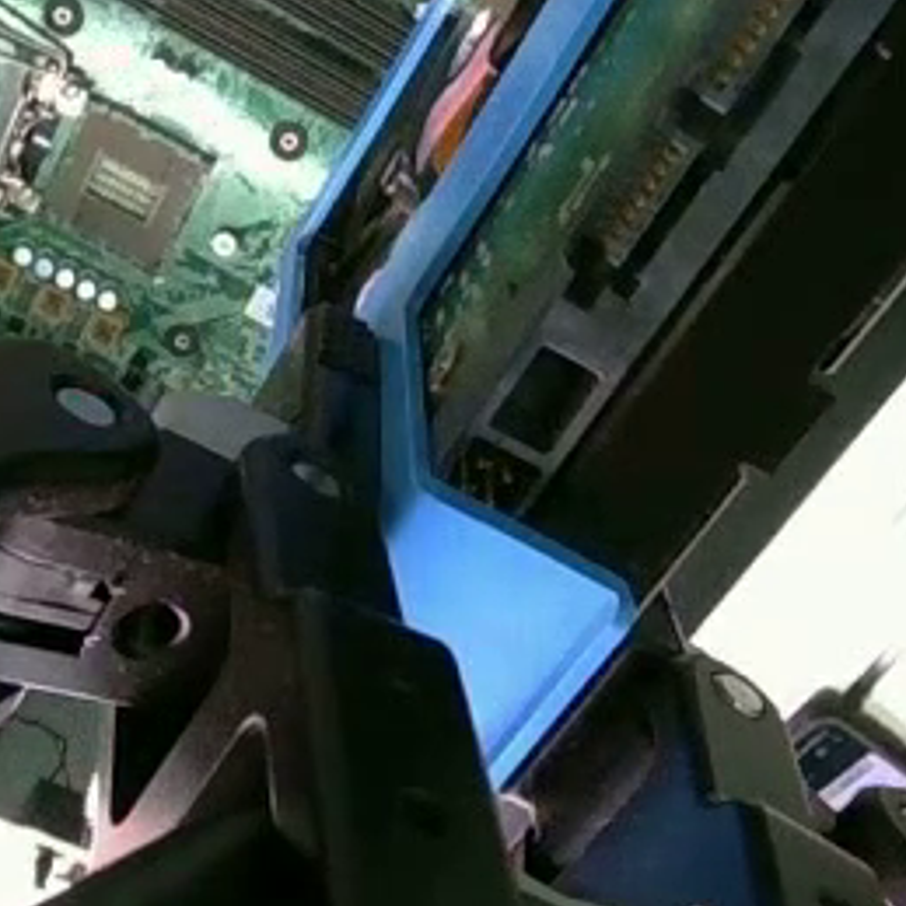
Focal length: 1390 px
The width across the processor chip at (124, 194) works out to 4.1 centimetres.
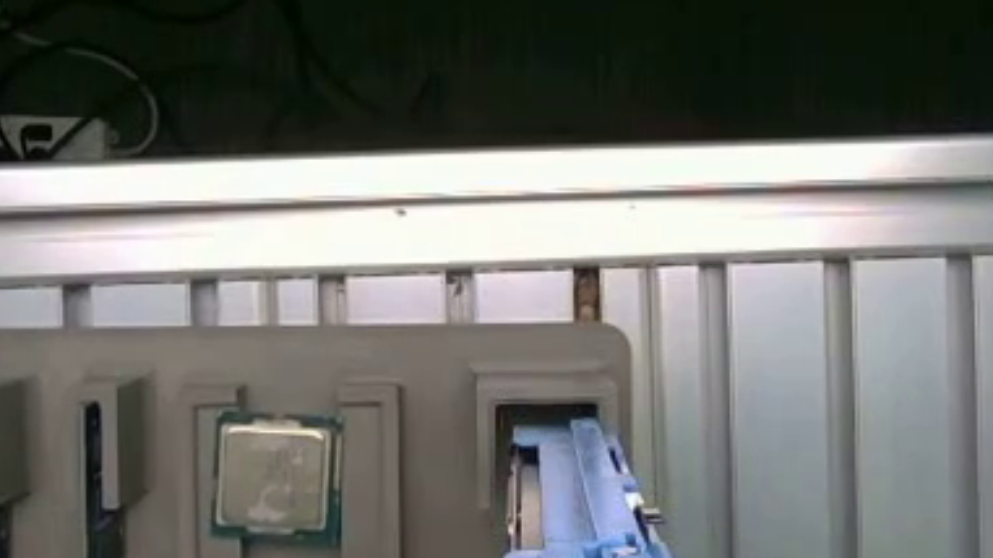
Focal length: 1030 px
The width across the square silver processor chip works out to 3.4 centimetres.
